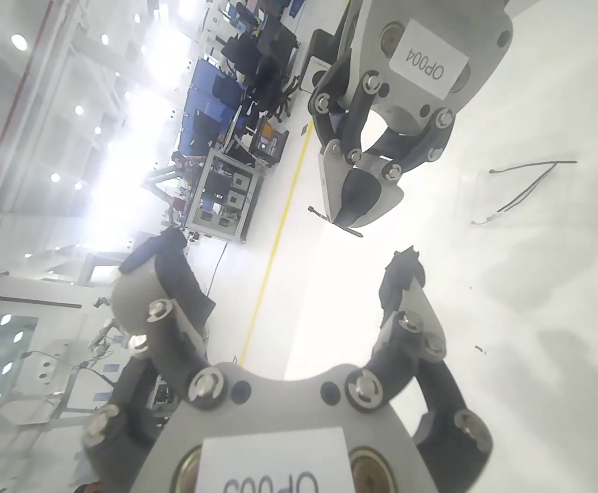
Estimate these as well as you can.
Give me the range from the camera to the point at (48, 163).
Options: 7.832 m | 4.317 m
4.317 m
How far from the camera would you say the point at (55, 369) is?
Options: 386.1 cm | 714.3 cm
386.1 cm
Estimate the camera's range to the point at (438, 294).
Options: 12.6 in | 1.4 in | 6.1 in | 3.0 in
12.6 in
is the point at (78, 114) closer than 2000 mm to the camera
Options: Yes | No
No
